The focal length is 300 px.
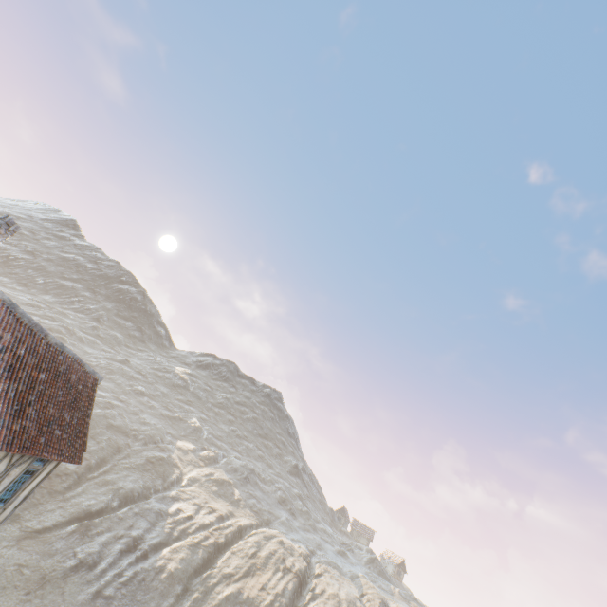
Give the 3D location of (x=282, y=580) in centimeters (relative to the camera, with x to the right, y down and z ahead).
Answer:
(-237, 3079, 3369)

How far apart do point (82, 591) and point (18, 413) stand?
79.6ft

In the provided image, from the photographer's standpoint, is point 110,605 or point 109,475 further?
point 109,475

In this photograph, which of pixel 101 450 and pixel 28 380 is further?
pixel 101 450

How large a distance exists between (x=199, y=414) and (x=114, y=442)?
33.5 metres

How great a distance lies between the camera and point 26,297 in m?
71.4

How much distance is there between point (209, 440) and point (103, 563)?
3879 cm

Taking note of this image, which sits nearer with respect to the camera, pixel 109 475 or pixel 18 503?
pixel 18 503

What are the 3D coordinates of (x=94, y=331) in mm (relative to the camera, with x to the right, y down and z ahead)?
(-53919, 7214, 78250)

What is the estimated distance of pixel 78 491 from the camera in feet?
101

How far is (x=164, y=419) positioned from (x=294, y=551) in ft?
110

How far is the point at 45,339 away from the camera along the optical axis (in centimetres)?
1098

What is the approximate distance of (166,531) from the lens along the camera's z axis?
32469 millimetres

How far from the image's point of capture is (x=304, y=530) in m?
54.8

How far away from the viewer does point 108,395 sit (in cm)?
5212

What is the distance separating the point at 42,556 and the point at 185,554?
12455 mm

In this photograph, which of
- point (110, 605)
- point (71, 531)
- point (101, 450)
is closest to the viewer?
point (110, 605)

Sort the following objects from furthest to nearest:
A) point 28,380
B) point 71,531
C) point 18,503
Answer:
point 71,531, point 18,503, point 28,380

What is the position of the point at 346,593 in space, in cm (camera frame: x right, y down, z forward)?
(530, 3559, 3728)

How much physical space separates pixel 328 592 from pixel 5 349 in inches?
1708

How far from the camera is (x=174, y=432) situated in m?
57.7

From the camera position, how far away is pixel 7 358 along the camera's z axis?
9141 millimetres

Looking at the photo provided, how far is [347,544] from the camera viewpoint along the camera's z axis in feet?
209
